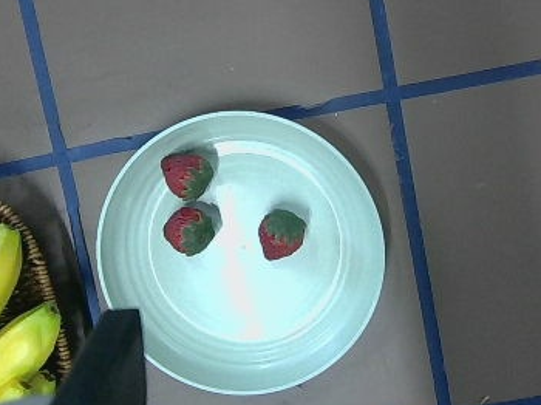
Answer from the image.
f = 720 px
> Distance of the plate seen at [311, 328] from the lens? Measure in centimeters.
around 51.8 centimeters
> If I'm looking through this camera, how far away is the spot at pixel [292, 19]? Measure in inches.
around 19.3 inches
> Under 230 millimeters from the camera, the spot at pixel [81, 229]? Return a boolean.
false
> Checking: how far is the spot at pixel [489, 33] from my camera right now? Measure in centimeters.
around 47.6 centimeters
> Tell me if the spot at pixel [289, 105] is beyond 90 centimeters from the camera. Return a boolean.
false
